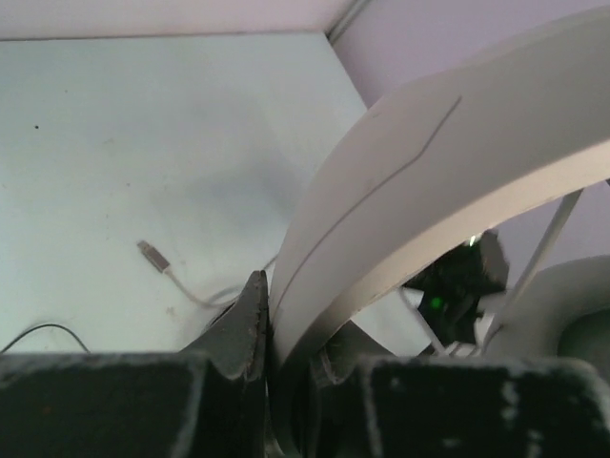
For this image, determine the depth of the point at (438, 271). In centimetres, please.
It's about 46.4 cm away.

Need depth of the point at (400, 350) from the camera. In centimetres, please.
Roughly 73.6 cm.

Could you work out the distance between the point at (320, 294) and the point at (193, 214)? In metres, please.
0.565 m or so.

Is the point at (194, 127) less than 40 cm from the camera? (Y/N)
N.

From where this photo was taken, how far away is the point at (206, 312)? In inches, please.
The point at (206, 312) sits about 22.3 in away.

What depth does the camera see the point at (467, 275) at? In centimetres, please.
44.4 cm or so.

